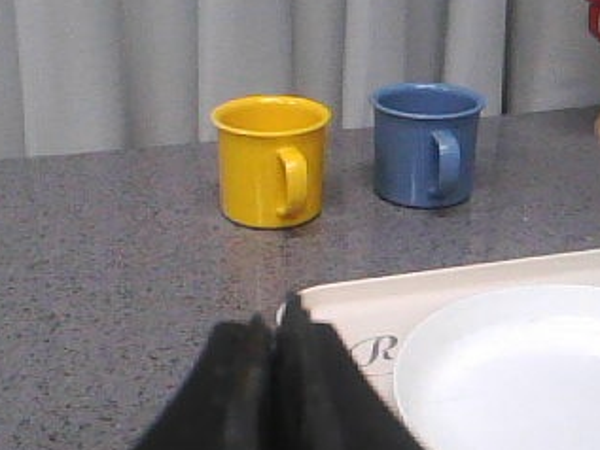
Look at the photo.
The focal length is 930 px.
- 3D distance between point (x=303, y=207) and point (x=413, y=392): 19.4 centimeters
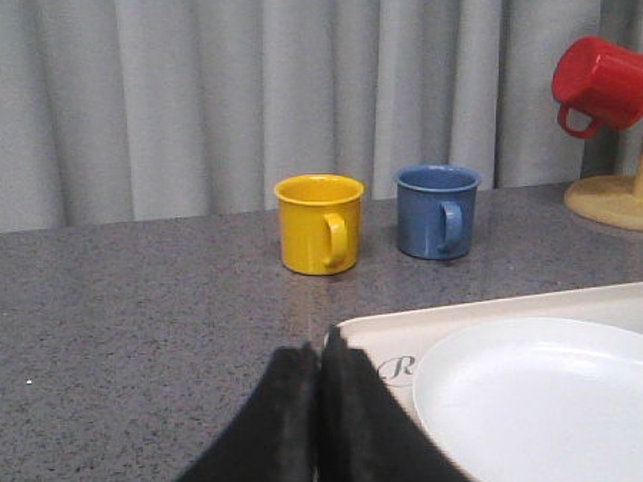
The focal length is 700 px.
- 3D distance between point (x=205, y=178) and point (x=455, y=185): 26.3 centimeters
